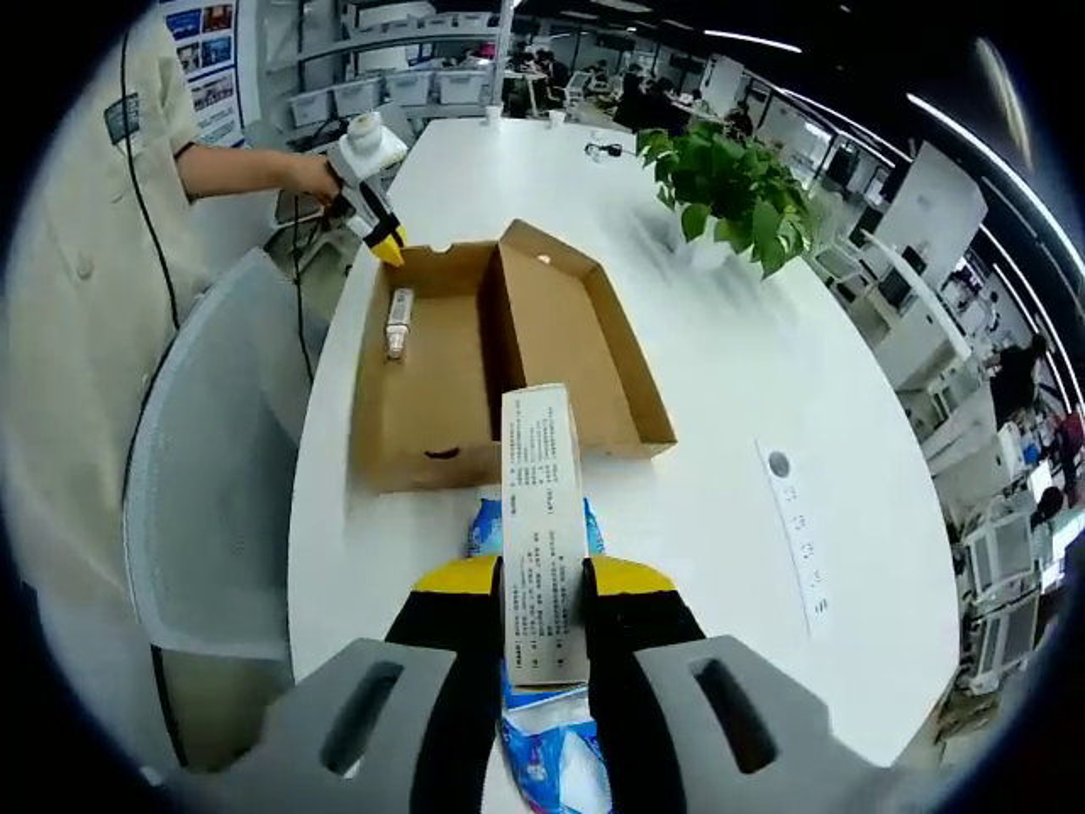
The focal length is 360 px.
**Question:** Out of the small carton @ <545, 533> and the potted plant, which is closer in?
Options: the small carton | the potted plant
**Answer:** the small carton

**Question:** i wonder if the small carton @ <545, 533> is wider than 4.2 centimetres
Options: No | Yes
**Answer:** No

